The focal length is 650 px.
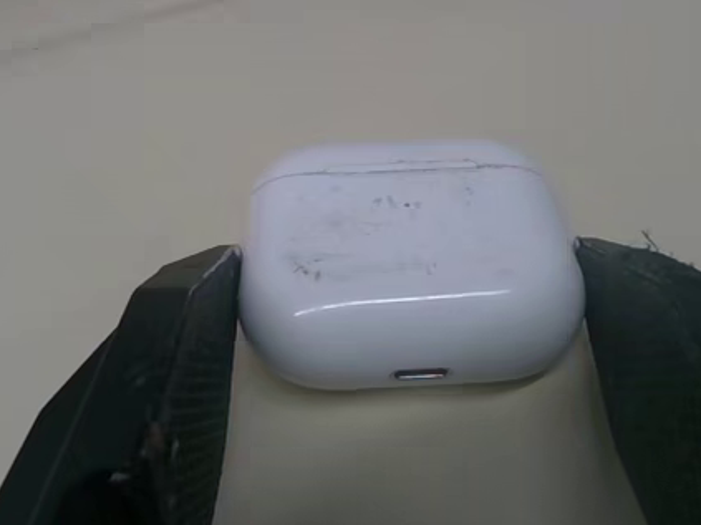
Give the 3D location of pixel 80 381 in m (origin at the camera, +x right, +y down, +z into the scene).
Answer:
(-0.028, 0.012, 0.068)

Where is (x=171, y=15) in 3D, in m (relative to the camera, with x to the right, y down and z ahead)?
(-0.053, -0.072, 0.187)

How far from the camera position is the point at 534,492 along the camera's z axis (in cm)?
8.9

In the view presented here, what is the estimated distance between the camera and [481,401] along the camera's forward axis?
98 mm

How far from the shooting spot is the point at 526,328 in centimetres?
8.9

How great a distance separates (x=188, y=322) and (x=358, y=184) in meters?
0.038

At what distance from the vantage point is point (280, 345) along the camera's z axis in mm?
91

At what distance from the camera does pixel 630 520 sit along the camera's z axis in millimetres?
85

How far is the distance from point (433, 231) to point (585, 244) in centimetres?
2.2

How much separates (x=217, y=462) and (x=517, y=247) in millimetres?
50

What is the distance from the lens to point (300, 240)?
0.097 meters

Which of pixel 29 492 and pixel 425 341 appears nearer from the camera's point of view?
pixel 29 492

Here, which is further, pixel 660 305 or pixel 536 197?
pixel 536 197

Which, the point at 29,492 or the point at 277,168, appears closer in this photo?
the point at 29,492

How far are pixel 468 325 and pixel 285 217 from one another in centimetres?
3.2

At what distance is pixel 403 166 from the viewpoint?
10.4cm

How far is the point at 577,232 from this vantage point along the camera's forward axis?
10.9 centimetres

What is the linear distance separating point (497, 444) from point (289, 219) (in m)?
0.045

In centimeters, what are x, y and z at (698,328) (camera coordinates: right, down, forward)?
(3.7, 0.7, 6.9)

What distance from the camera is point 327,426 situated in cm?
9.7
